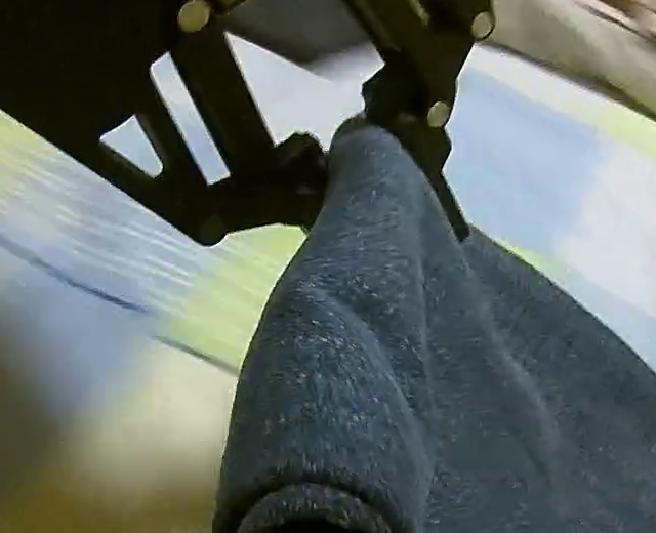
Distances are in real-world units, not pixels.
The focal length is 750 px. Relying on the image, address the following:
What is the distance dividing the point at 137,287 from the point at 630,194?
284mm

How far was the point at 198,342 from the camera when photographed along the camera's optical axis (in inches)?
11.39

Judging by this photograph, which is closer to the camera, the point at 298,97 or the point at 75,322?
the point at 75,322

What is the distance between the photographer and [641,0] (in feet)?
1.882

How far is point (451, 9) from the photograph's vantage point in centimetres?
25.7

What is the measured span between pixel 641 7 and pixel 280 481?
1.970ft

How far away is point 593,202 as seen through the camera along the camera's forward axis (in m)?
0.411

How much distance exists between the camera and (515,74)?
51.9 centimetres

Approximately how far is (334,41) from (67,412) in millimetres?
341

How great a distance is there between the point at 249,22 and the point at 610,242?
28.5 centimetres

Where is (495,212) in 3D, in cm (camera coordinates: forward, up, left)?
(38.7, 2.9, -8.4)

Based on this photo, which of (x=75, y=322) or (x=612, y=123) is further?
(x=612, y=123)

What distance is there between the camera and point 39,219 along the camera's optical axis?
1.097ft

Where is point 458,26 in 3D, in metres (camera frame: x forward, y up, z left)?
(0.262, 0.087, -0.045)

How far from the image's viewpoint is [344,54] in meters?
0.503

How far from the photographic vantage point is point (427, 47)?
10.22 inches

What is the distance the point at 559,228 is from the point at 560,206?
0.79 inches

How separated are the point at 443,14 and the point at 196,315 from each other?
14.7 centimetres

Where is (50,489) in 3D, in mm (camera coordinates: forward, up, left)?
(232, -70, 91)

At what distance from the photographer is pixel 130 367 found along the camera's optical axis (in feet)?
0.906
